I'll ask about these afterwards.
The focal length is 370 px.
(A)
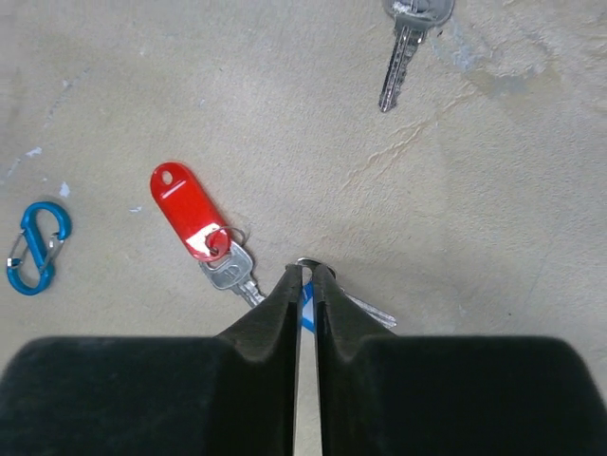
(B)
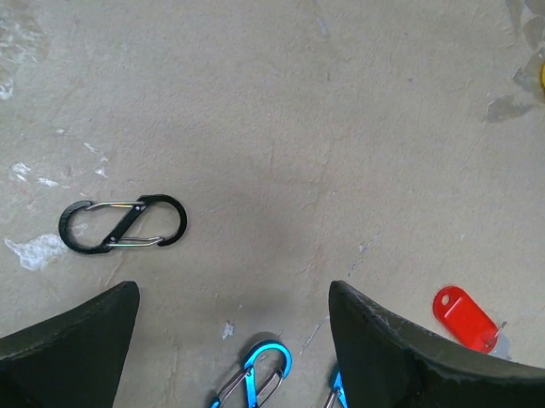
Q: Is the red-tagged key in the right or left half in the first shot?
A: Left.
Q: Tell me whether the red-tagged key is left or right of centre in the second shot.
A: Right.
